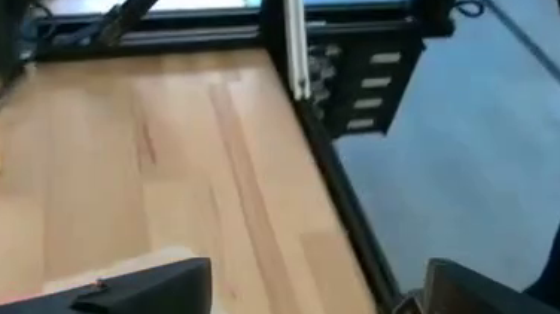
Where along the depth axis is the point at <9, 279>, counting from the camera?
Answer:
0.40 metres
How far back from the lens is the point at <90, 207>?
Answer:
0.46 metres
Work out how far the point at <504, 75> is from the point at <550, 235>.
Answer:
0.89 metres
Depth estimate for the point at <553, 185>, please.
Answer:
1.79 metres
